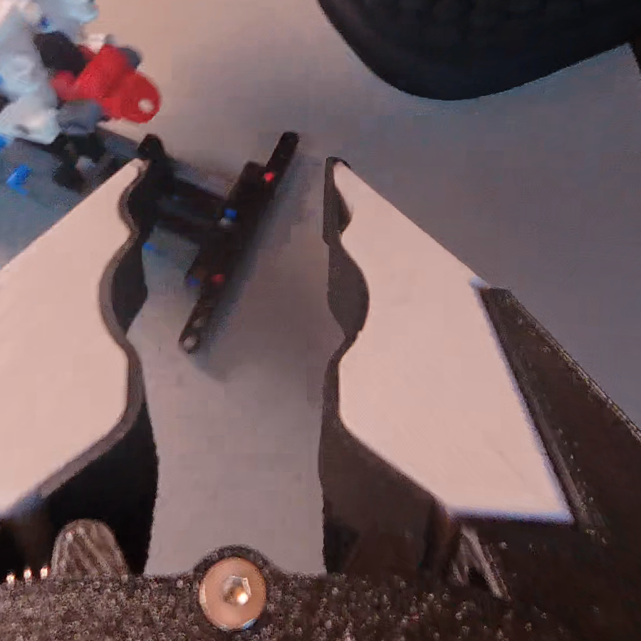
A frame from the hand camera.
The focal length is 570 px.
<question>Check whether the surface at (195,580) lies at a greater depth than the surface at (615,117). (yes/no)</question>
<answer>No</answer>
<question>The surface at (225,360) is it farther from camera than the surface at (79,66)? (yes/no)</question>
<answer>Yes</answer>
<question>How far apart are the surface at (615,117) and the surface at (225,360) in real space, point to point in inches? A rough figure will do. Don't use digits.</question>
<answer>Eight inches</answer>
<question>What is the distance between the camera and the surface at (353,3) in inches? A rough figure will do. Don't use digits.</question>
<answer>Ten inches</answer>
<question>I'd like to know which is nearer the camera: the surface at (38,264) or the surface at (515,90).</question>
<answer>The surface at (38,264)</answer>
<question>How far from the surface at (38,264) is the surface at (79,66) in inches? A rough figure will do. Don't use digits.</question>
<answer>Four inches</answer>
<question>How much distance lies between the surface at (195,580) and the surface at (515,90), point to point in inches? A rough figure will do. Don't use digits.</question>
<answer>Ten inches</answer>
